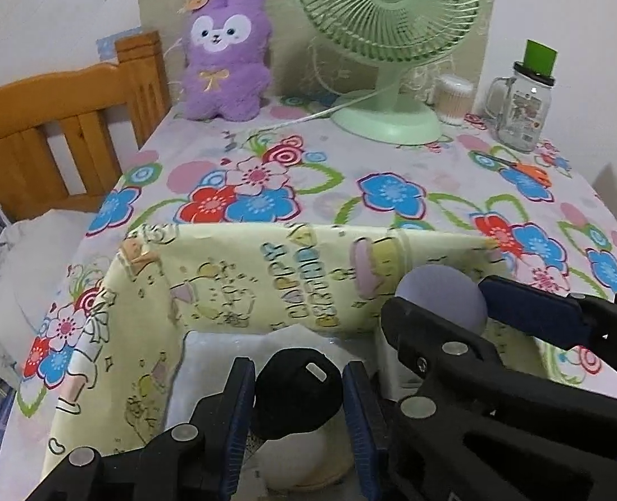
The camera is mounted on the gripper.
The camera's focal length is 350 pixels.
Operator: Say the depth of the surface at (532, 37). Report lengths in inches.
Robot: 17.9
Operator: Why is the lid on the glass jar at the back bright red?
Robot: The lid on the glass jar is actually green, not red.
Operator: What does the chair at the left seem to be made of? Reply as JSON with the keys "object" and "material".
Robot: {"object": "chair", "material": "wood"}
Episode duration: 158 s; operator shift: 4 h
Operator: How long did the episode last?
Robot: 158 s
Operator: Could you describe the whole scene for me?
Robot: A black robotic gripper reaches over a container lined with pale yellow, cartoon-printed material that holds a few items. The container sits on a table with a colorful floral cloth, and behind it are a purple plush toy, a light green fan and a glass jar with a handle. A wooden chair stands to the left.
